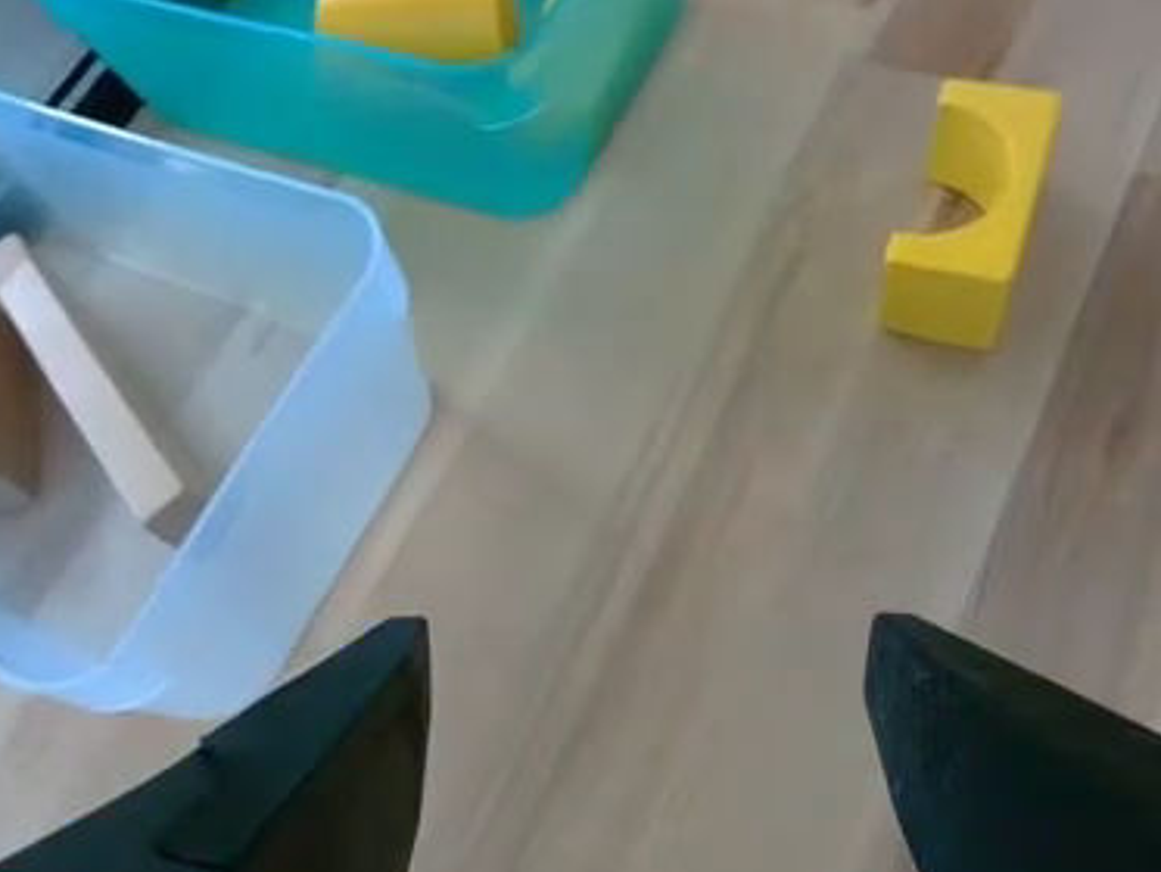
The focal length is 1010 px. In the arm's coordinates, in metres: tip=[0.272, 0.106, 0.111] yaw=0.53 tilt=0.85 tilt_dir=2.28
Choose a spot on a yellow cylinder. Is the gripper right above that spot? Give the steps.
Yellow cylinder: at (443, 17)
Where the gripper would land: (737, 843)
Offset right in the image ~ -0.069 m
Offset up in the image ~ 0.244 m
Image right, in the arm's axes = (cos(yaw), sin(yaw)) = (cos(0.53), sin(0.53)) = (0.863, 0.506)
Image up, in the arm's axes = (-sin(yaw), cos(yaw)) = (-0.506, 0.863)
Move = offset right * image right + offset up * image up = -0.069 * (0.863, 0.506) + 0.244 * (-0.506, 0.863) = (-0.183, 0.176) m
Goal = tip + move = (0.272, 0.106) + (-0.183, 0.176) = (0.089, 0.282) m
Length of the move = sqrt((-0.183)**2 + 0.176**2) = 0.254 m
Lined up (within 0.02 m)? 0.254 >= 0.02, so no
